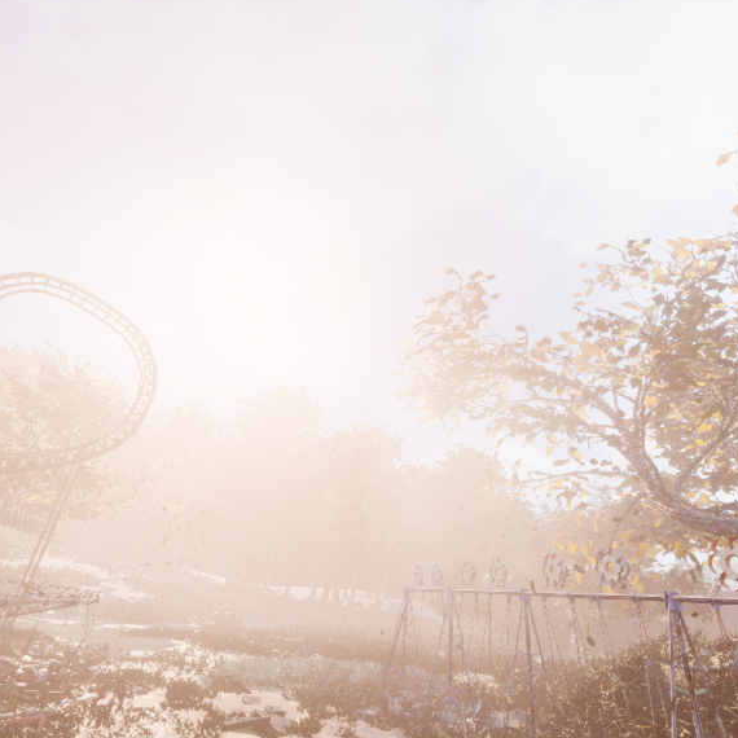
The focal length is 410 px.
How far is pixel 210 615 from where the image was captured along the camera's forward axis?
50.8 meters

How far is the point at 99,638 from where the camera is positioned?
28321 mm

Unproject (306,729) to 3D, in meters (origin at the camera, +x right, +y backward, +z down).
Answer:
(-2.58, -16.40, 14.99)

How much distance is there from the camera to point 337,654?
101 ft

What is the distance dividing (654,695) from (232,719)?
56.1 feet

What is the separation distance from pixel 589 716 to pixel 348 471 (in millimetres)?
62408

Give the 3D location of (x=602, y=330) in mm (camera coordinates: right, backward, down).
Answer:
(10805, -19202, -1623)

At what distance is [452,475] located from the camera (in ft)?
213

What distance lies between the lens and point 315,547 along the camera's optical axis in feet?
243

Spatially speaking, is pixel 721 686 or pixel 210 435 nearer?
pixel 721 686

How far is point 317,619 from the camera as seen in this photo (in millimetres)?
58883

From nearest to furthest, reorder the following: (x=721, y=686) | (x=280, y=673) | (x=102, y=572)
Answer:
1. (x=721, y=686)
2. (x=280, y=673)
3. (x=102, y=572)

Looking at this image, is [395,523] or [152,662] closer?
[152,662]

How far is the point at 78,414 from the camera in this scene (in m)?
35.4

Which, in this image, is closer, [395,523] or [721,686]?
[721,686]

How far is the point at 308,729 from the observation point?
647 inches

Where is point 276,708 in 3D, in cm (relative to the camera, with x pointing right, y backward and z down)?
(-454, -1959, 1683)

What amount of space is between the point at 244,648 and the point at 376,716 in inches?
496

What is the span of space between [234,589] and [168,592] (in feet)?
72.3

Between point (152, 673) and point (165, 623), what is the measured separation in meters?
22.0

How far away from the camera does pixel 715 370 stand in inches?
1636

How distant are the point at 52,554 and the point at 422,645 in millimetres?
52259

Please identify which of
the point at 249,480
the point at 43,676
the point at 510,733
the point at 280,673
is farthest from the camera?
the point at 249,480
